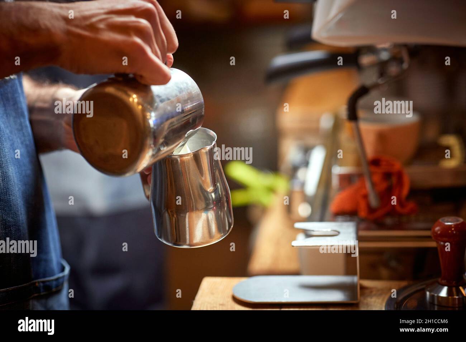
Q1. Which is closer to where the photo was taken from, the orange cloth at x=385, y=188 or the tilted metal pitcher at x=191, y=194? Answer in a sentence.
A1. Between the orange cloth at x=385, y=188 and the tilted metal pitcher at x=191, y=194, the one that comes first in depth is the tilted metal pitcher.

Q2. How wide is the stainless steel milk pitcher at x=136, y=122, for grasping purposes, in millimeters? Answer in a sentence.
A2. The stainless steel milk pitcher at x=136, y=122 is approximately 84 millimeters in width.

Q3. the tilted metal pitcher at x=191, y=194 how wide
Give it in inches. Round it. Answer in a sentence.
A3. The true width of the tilted metal pitcher at x=191, y=194 is 3 inches.

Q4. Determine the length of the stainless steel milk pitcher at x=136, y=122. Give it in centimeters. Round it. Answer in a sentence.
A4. In real life, the stainless steel milk pitcher at x=136, y=122 is about 12 centimeters long.

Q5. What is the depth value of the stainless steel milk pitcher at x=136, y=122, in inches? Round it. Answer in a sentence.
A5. Seen from the camera, the stainless steel milk pitcher at x=136, y=122 lies at a depth of 26 inches.

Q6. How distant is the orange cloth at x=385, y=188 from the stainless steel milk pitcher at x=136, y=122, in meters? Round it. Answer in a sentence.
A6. In the real scene, the stainless steel milk pitcher at x=136, y=122 and the orange cloth at x=385, y=188 are separated by 0.53 meters, point to point.

